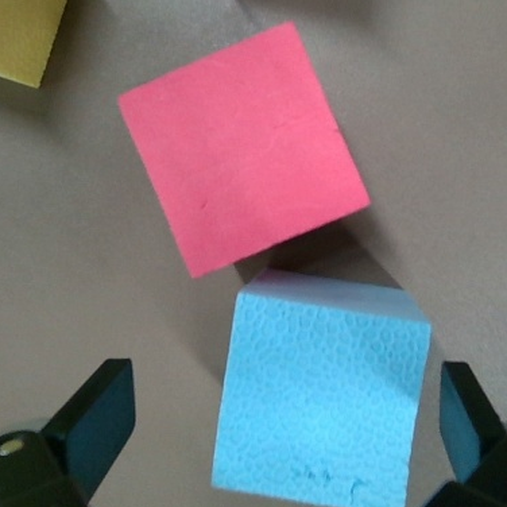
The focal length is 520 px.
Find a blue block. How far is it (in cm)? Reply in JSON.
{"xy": [325, 352], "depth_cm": 15.5}
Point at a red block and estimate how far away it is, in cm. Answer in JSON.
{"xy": [242, 147], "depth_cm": 15.7}
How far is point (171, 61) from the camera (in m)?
0.220
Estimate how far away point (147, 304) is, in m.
0.220
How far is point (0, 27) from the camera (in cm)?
19.1
